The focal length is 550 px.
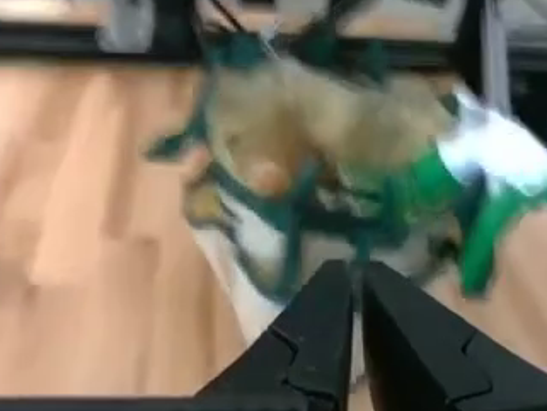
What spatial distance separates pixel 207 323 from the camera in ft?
1.243

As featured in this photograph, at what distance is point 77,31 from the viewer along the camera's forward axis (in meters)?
0.643

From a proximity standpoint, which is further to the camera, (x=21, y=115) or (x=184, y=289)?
(x=21, y=115)

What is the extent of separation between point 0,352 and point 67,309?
45 mm

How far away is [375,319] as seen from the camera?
0.298 feet

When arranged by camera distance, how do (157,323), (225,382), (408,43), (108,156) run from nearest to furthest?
(225,382), (157,323), (108,156), (408,43)

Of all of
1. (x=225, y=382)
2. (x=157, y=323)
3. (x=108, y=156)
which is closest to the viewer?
(x=225, y=382)

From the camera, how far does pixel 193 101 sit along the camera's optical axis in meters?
0.577

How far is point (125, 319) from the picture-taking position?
375mm

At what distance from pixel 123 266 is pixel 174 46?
306mm

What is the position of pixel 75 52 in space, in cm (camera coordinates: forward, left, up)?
(61.9, 21.9, 17.1)

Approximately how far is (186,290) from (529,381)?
1.151 ft

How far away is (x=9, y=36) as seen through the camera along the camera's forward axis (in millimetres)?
623

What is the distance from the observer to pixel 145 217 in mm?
447

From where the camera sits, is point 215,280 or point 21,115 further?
point 21,115

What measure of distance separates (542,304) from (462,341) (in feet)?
1.286

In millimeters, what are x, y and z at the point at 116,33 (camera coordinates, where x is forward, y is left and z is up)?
(623, 175, 193)

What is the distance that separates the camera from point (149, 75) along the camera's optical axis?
0.608 m

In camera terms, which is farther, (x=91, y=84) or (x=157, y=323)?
(x=91, y=84)

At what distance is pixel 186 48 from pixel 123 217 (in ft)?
0.836

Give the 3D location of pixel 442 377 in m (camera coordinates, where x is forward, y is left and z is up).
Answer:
(0.062, -0.019, -0.020)

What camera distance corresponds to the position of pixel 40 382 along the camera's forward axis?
33.9 cm

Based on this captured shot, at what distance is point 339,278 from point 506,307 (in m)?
0.358
